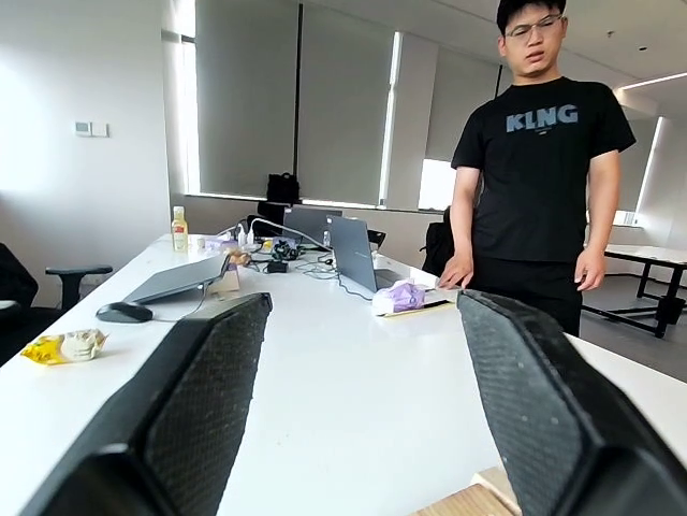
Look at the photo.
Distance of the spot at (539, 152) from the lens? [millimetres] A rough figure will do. 1019 millimeters
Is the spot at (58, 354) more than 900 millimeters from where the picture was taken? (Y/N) N
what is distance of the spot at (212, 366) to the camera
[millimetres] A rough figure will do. 67 millimeters
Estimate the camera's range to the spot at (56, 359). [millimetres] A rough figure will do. 500 millimeters
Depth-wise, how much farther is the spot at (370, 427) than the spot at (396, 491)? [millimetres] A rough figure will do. 93 millimeters
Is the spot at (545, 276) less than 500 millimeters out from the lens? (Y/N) N
